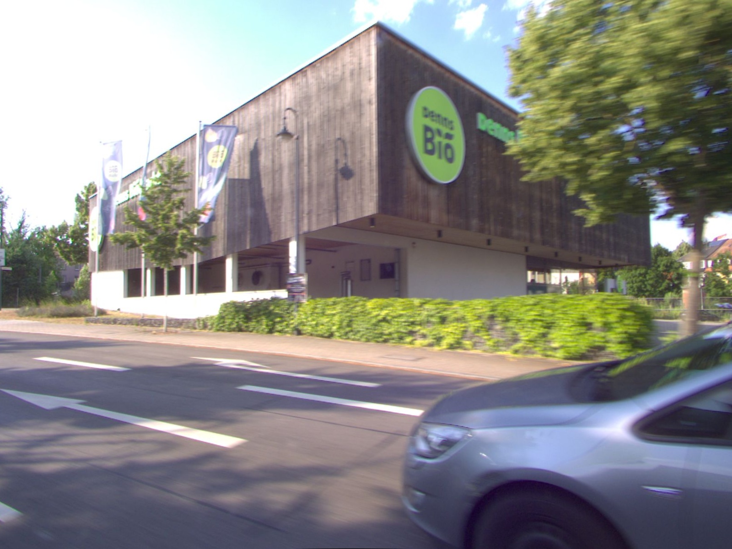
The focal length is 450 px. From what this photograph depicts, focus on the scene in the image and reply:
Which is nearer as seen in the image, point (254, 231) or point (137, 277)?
point (254, 231)

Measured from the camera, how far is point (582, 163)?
6.28 metres

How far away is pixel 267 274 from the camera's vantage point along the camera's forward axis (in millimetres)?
26581

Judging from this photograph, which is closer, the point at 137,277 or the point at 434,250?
the point at 434,250

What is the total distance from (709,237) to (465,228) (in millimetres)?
9349

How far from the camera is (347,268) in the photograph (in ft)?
75.5

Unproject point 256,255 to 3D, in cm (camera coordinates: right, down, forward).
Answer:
(-658, -109, 2668)

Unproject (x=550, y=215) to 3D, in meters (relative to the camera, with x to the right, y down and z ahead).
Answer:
(8.84, -2.73, 21.96)

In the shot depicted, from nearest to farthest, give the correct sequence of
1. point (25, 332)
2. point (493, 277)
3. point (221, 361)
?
1. point (221, 361)
2. point (25, 332)
3. point (493, 277)

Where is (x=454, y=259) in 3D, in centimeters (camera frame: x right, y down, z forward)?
(449, -75, 2308)

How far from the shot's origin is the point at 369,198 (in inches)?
523

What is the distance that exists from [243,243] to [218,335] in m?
4.96

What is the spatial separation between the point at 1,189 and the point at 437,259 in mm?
74622

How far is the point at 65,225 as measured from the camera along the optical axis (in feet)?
111

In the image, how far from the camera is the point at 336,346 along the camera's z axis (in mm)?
11283

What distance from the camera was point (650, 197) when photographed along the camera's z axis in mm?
9200

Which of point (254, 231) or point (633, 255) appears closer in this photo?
point (254, 231)

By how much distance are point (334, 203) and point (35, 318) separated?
1728 cm

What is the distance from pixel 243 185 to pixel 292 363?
11.2 meters

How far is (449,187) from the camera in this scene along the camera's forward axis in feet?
51.7

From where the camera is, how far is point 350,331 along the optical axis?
12354 mm

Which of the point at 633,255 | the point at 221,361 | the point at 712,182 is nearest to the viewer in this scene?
the point at 712,182

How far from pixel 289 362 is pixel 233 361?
47.7 inches
